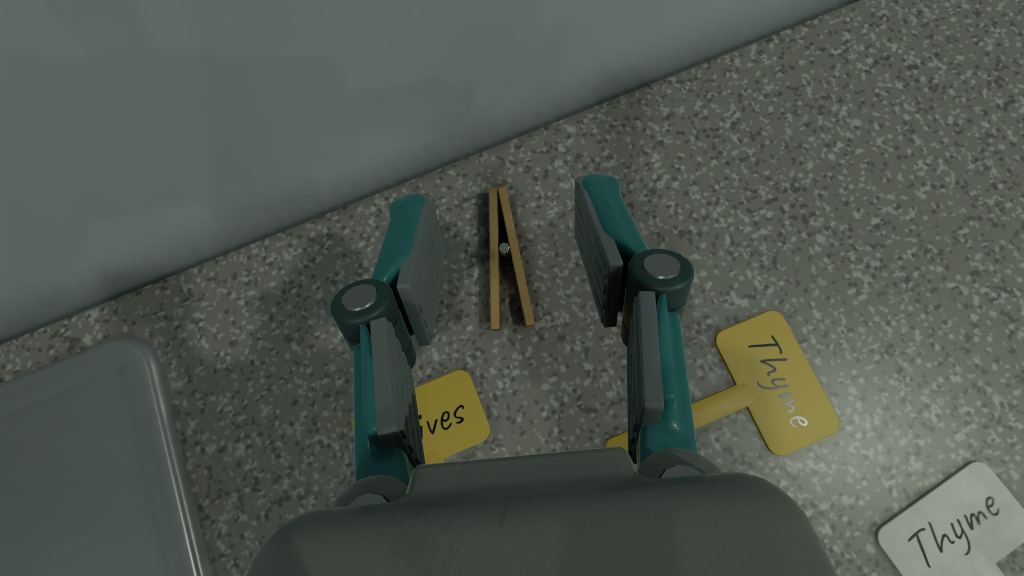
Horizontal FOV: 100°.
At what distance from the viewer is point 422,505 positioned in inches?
2.21

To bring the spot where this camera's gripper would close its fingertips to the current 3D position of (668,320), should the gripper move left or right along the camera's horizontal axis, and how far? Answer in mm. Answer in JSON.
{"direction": "right", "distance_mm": 34}

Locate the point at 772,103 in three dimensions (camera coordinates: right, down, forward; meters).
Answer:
(0.140, -0.099, 0.232)

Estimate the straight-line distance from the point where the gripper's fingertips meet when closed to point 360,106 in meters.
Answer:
0.088

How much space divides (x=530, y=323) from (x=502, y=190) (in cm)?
6.9

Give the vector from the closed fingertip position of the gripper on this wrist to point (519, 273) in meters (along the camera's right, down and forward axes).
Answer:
(0.005, 0.008, 0.075)

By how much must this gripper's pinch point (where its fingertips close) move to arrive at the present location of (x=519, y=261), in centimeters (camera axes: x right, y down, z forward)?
(0.5, 0.2, 7.6)

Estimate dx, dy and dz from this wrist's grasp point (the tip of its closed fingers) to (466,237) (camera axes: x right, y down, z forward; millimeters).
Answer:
(-23, -11, 90)

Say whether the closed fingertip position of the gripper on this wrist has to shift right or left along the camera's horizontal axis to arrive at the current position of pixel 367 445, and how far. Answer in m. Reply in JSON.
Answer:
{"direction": "left", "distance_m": 0.026}

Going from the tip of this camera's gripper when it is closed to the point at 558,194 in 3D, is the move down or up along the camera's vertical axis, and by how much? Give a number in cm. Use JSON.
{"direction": "up", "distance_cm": 3.4}

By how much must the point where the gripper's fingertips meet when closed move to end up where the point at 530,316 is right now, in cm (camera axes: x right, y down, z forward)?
(1.0, 2.9, 7.0)

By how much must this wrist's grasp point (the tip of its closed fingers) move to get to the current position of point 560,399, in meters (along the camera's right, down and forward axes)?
(0.025, 0.069, 0.072)

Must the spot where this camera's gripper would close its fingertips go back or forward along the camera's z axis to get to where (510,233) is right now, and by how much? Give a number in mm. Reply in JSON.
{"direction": "forward", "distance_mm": 79}

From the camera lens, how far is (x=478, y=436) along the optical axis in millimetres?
205

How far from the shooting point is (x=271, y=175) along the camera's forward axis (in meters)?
0.187

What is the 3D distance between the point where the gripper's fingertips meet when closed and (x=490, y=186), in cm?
10.3

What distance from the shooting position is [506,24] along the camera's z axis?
6.29 inches

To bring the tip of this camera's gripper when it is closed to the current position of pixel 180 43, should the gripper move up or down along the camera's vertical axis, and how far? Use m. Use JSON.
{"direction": "up", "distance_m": 0.053}
